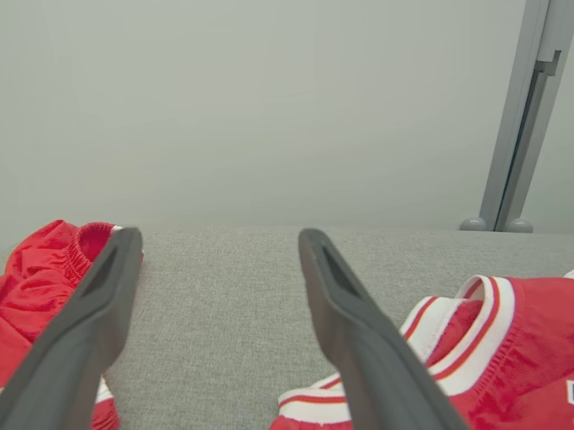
Q: Can you tell how far the grey fabric-covered worktop at (215, 300) is from the camera in cm?
A: 31.6 cm.
Q: closer one? the surface at (398, 261) / the surface at (60, 331)
A: The surface at (60, 331).
Q: Is the gap between the camera and the surface at (380, 112) smaller than 30 cm? Reply YES or NO.
A: NO.
Q: Depth reading at the surface at (481, 322) in cm?
A: 24.7 cm.
Q: Depth of the surface at (568, 74) from the viewer in cm?
A: 62.2 cm.
Q: Estimate depth: the surface at (34, 272). (in cm)
A: 28.8 cm.
